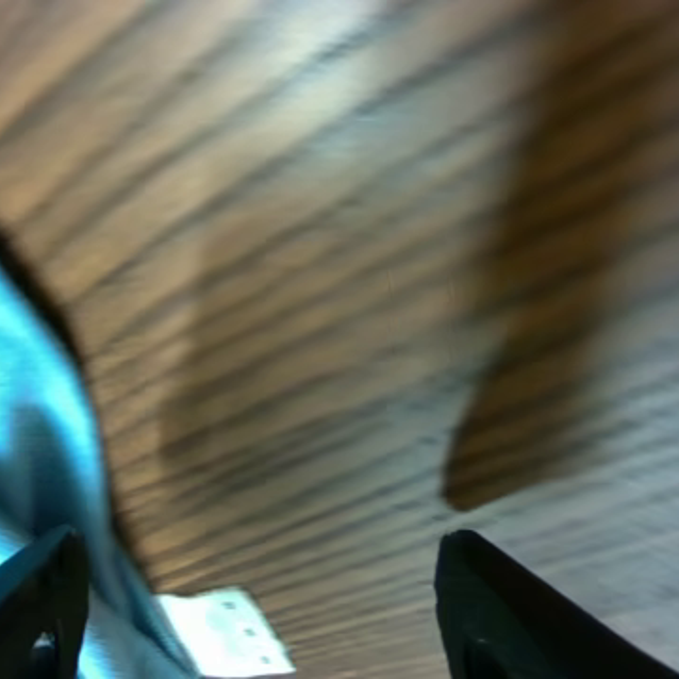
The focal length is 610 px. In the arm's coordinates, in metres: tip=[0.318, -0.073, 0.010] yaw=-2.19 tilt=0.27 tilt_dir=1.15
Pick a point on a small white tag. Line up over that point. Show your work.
Small white tag: pixel (234, 647)
Where the gripper would land: (288, 482)
Offset right in the picture ~ -0.011 m
Offset up in the picture ~ -0.051 m
Picture right, in the arm's axes = (cos(yaw), sin(yaw)) = (cos(-2.19), sin(-2.19)) = (-0.580, -0.814)
Picture up, in the arm's axes = (-sin(yaw), cos(yaw)) = (0.814, -0.580)
Move = offset right * picture right + offset up * picture up = -0.011 * (-0.580, -0.814) + (-0.051) * (0.814, -0.580) = (-0.035, 0.039) m
Goal = tip + move = (0.318, -0.073) + (-0.035, 0.039) = (0.283, -0.034) m
Length of the move = sqrt((-0.035)**2 + 0.039**2) = 0.052 m
Lined up before the move (within 0.02 m)? 0.052 >= 0.02, so no
